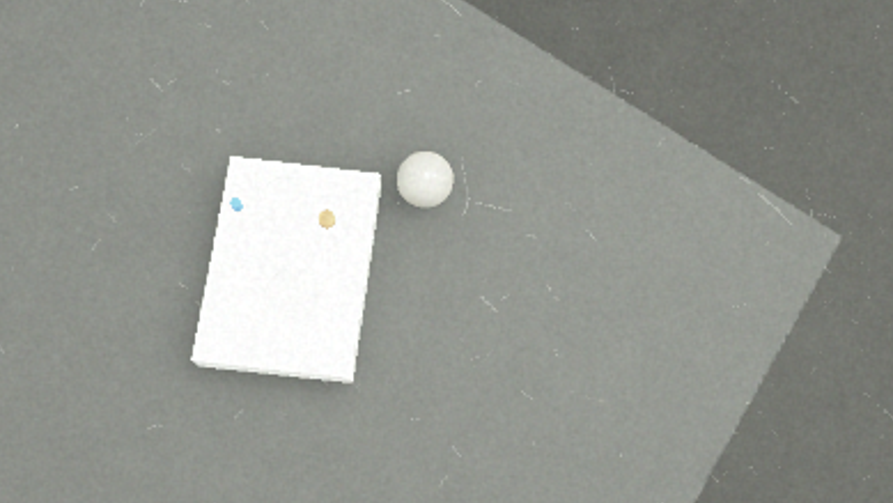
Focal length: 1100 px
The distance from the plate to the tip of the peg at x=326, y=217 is 0.3 inches.
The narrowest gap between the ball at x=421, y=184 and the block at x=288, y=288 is 0.5 inches.
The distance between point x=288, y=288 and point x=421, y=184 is 4.5 inches.
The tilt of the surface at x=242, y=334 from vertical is 90 degrees.
